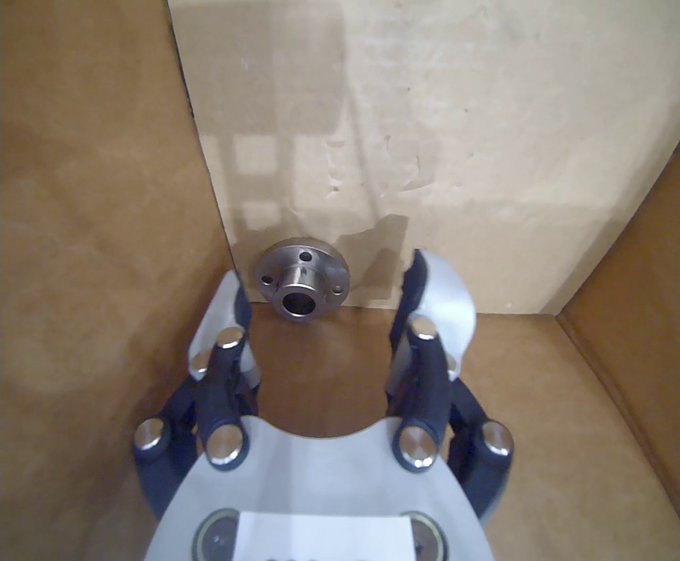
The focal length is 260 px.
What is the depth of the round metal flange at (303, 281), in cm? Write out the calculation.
Actual span ≈ 5.0 cm
Endpoints: (284, 240), (320, 315)
Span in the image = √((320 − 284)² + (315 − 240)²) = 83 px
Depth = focal length × actual span / span in the image = 260 × 5.0 / 83 = 15.7 cm
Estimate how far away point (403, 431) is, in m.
0.06
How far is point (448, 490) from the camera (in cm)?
5.0
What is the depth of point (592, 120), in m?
0.10
